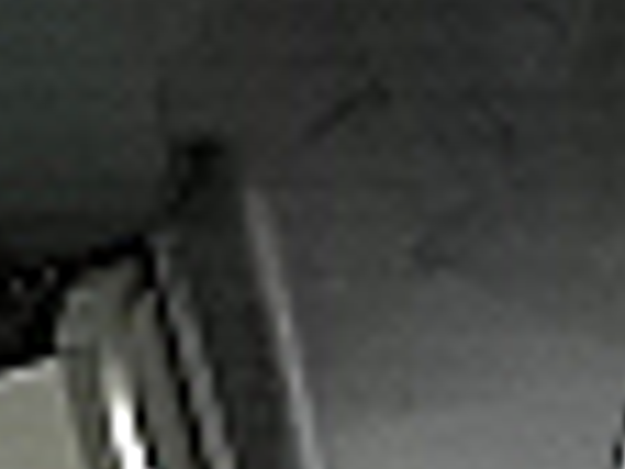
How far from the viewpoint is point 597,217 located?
0.395m

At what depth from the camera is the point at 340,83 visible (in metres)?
0.423

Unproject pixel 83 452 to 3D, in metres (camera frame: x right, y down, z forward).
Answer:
(-0.080, 0.076, 0.353)

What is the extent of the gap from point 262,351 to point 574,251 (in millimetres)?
132

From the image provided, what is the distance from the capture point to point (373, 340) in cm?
41.3

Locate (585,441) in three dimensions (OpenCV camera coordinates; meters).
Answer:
(0.102, 0.077, 0.388)

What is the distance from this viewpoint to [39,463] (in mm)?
332

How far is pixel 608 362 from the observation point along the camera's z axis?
0.389 metres

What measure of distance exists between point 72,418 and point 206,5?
19.2 centimetres

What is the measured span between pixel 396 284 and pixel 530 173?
0.227ft

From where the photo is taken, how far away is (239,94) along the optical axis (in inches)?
17.12

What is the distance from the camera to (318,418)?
0.416 m

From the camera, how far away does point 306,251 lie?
1.389 ft

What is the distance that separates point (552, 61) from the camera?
0.402 m

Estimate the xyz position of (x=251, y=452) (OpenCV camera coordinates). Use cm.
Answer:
(-2.6, 9.0, 42.0)

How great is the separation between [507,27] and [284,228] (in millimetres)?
122

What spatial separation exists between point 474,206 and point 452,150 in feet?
0.080
